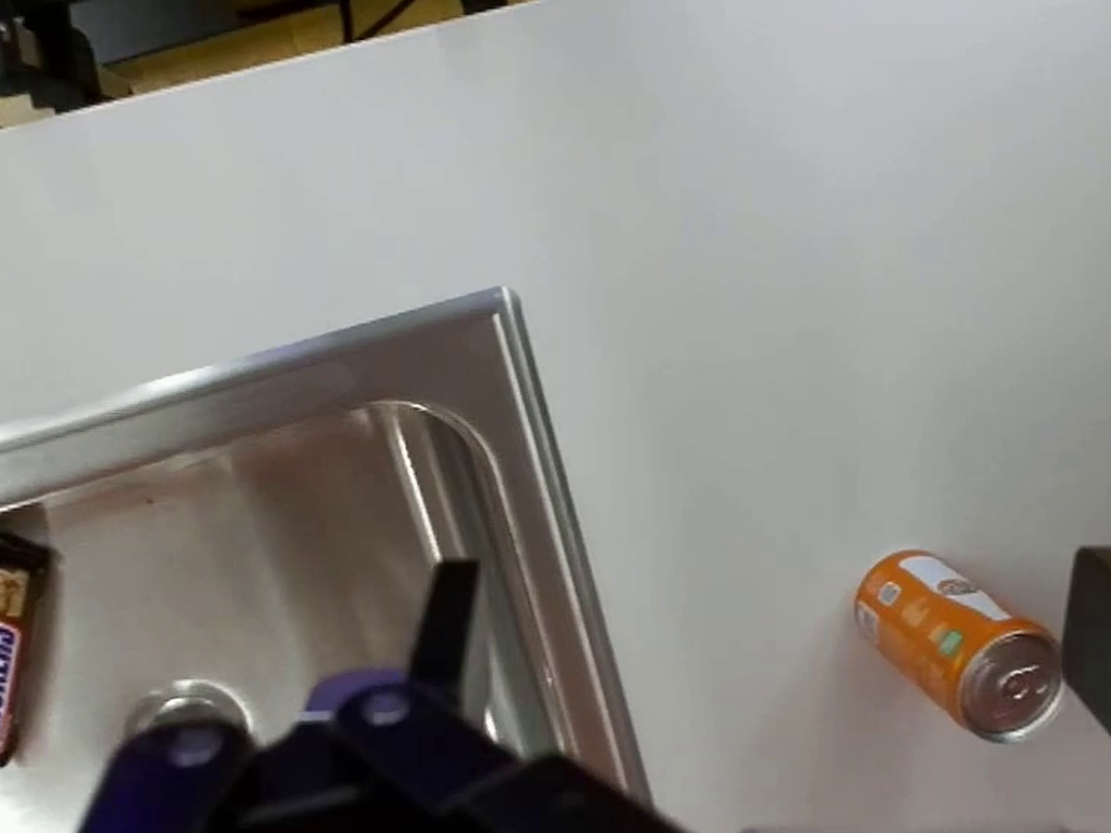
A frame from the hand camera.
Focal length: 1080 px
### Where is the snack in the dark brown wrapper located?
The snack in the dark brown wrapper is in the metal sink.

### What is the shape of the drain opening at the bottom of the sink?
It is circular.

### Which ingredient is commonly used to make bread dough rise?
Yeast.

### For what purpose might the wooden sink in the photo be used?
The sink in the photo is made of shiny metal rather than wood, though it could be used for washing items.

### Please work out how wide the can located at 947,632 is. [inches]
2.1 inches

